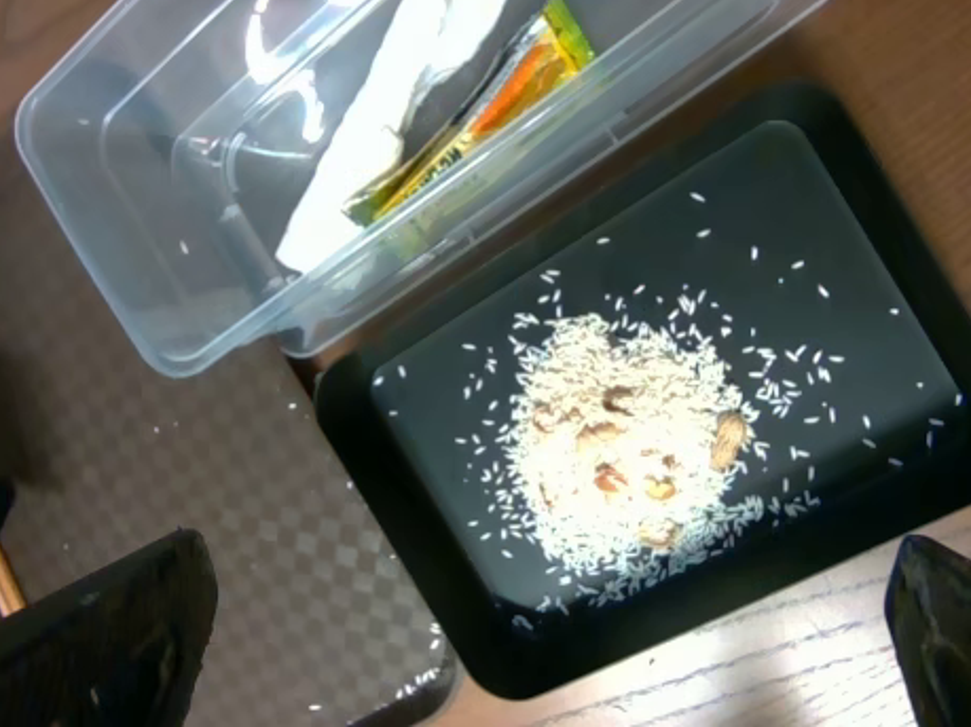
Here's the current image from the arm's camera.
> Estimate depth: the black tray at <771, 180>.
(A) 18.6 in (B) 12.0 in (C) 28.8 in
(B)
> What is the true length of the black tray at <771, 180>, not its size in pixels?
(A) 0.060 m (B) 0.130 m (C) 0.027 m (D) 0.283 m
(D)
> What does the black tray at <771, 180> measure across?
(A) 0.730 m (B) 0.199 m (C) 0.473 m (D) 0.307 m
(B)
